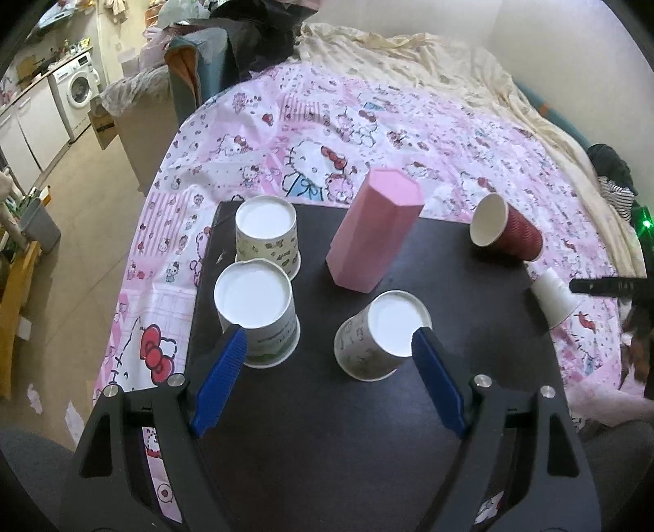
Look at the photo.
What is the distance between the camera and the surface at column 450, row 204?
I'd estimate 38.7 cm.
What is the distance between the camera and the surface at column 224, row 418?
The surface at column 224, row 418 sits about 17.0 cm away.
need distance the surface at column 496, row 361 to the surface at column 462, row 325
My estimate is 7.0 cm.
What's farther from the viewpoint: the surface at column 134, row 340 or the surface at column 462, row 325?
The surface at column 462, row 325 is deeper.
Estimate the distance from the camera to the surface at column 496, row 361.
Depth: 24.3 cm.
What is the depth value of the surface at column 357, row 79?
68.7 cm or so.
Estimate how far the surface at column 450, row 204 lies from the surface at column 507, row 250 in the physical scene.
~12.7 cm
